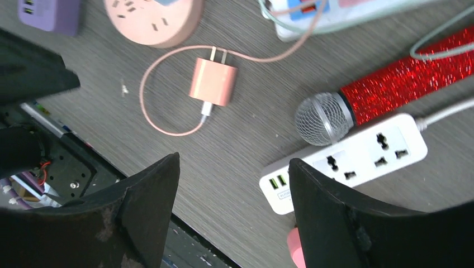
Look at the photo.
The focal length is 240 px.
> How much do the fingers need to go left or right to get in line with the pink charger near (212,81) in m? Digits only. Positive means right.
-0.024
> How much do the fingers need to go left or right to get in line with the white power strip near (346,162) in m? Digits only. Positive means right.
0.109
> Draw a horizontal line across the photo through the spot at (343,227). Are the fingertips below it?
no
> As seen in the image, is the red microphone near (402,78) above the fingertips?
yes
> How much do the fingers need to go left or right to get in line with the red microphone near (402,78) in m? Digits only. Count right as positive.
0.144
